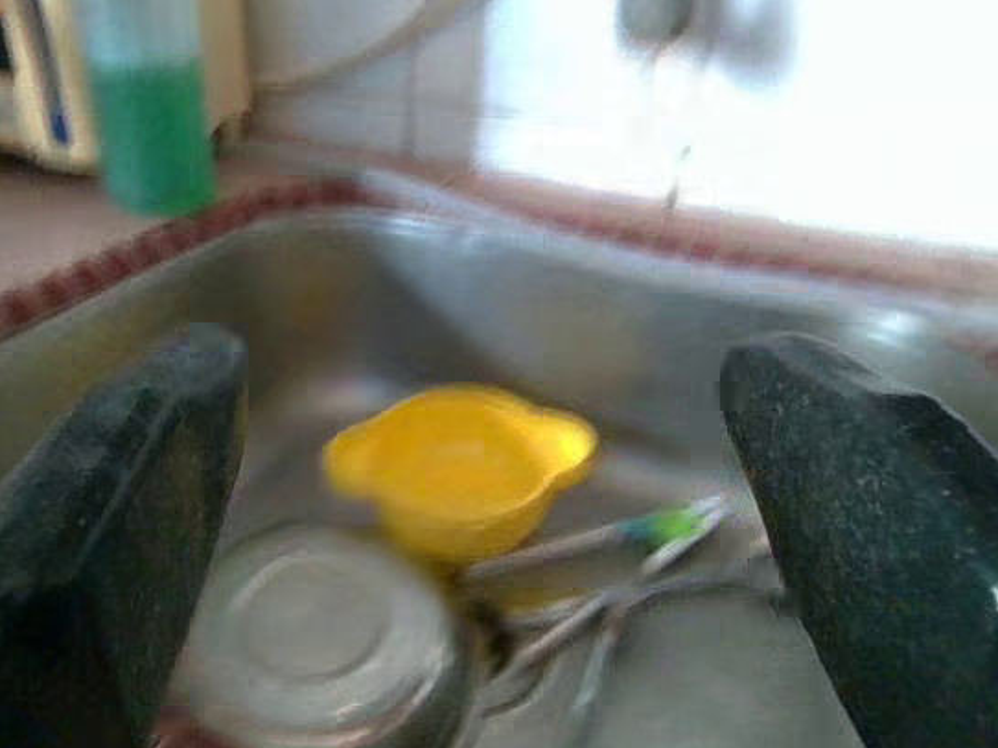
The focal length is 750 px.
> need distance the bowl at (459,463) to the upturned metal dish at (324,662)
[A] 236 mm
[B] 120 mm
B
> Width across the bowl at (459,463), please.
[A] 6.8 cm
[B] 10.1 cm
B
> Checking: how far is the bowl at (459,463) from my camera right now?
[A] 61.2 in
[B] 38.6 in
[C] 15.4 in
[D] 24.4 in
C
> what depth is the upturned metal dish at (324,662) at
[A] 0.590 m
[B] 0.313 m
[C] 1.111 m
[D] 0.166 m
B
